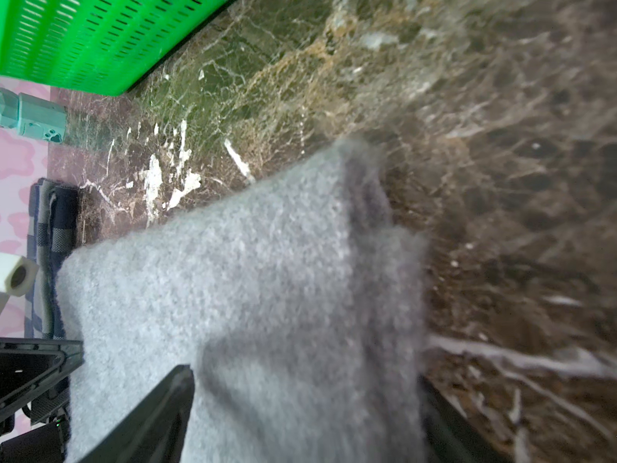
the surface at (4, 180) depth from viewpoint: 46.8 cm
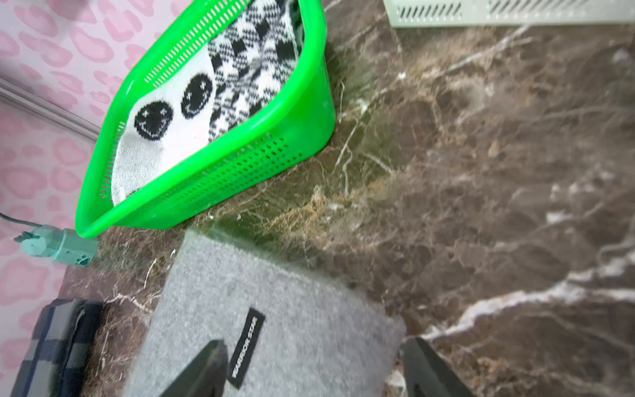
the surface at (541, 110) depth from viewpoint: 18.1 cm
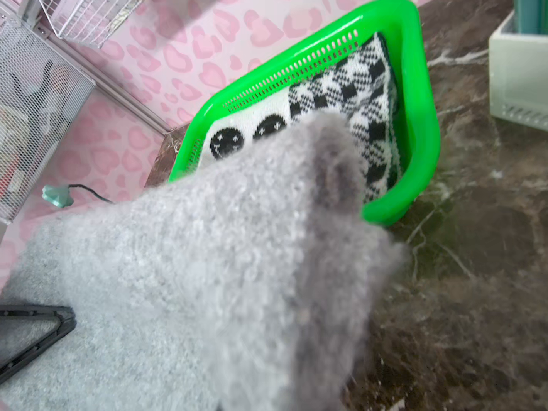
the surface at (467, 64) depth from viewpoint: 31.4 cm
